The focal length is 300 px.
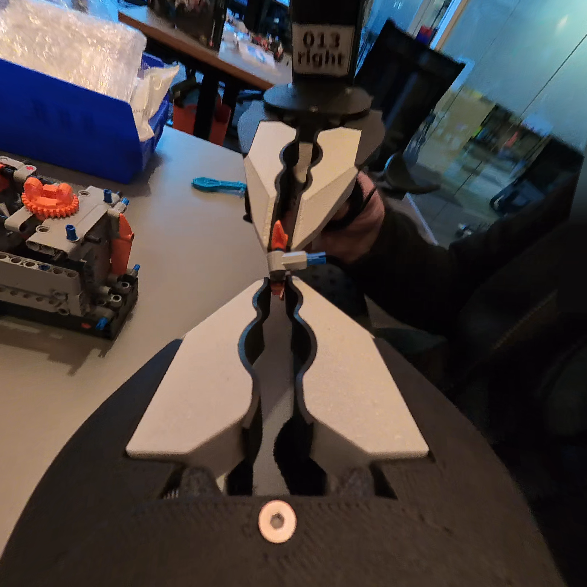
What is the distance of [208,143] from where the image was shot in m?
0.58

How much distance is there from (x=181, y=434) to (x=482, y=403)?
0.28 meters

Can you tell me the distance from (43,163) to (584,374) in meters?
0.58

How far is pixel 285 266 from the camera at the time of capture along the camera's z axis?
125mm

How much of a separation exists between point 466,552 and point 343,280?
1.186 feet

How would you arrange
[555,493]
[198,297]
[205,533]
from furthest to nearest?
1. [198,297]
2. [555,493]
3. [205,533]

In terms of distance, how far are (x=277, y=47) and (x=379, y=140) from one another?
209.8 cm

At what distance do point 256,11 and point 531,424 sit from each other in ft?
9.26

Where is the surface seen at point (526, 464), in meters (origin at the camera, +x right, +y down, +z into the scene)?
(0.169, 0.126, 0.222)

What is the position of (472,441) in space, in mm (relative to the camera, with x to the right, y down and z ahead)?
(38, 32, 66)

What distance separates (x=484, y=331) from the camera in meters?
0.30

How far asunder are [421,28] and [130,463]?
17.891ft

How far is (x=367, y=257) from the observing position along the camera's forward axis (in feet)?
1.06

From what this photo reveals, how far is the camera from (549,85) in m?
2.08

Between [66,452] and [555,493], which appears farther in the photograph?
[555,493]

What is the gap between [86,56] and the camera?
1.113 feet

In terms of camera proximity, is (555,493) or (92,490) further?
(555,493)

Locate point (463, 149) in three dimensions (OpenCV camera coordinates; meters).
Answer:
(1.961, -1.653, 3.754)

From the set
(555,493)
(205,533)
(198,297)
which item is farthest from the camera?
(198,297)

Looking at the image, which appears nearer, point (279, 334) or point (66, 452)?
point (66, 452)

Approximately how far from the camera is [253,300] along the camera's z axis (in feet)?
0.37

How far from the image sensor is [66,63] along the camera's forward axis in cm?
33.1

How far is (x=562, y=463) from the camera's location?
21.0 centimetres
